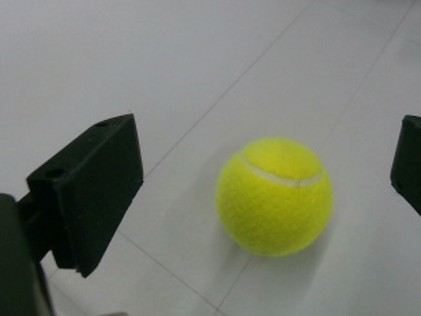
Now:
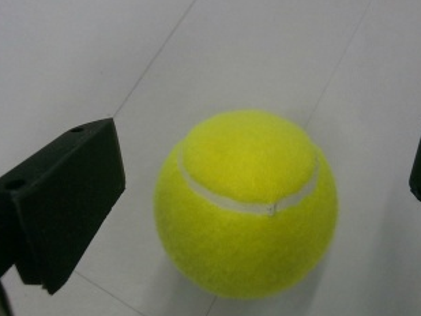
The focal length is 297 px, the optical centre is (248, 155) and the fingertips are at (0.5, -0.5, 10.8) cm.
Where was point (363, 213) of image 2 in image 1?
[352, 213]
